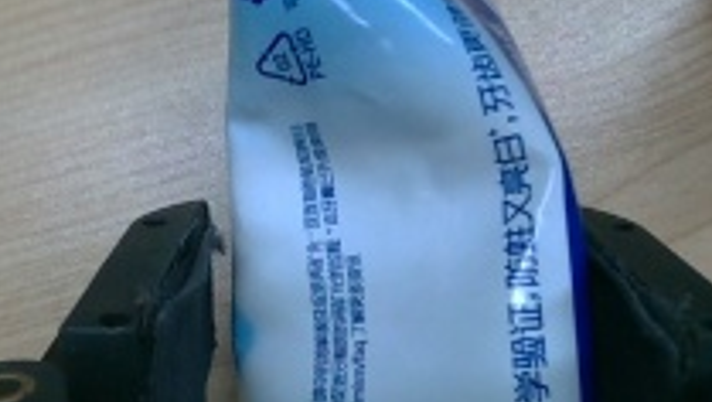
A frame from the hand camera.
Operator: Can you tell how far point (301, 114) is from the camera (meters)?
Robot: Approximately 0.094 meters.
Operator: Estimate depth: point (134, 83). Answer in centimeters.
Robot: Its depth is about 12.8 centimeters.
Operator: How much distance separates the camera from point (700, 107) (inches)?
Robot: 4.8 inches from the camera.
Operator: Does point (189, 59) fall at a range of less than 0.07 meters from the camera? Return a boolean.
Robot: false
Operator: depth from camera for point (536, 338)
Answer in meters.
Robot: That's 0.081 meters.
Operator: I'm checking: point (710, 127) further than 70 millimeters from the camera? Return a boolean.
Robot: true
